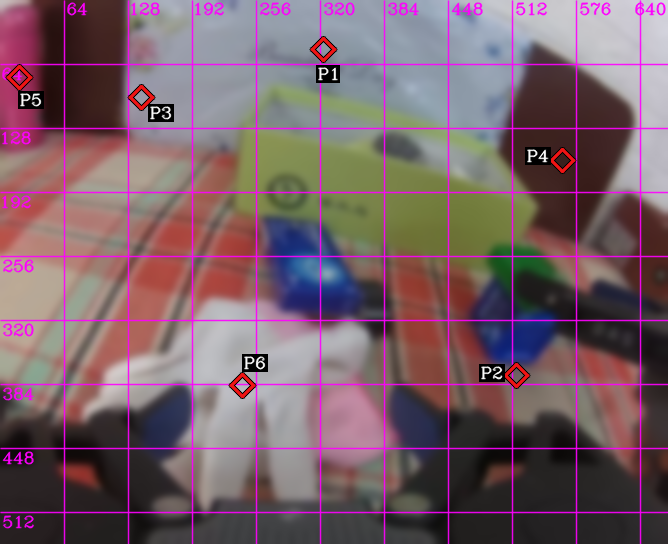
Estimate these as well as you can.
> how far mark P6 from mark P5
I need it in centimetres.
around 47.7 cm
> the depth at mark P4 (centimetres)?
around 48.8 cm
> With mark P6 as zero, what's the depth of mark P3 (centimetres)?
around 24.1 cm
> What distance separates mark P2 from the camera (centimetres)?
around 30.0 cm
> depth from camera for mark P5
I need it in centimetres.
around 33.9 cm
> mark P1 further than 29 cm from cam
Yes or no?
yes
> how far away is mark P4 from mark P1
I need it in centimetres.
around 35.4 cm
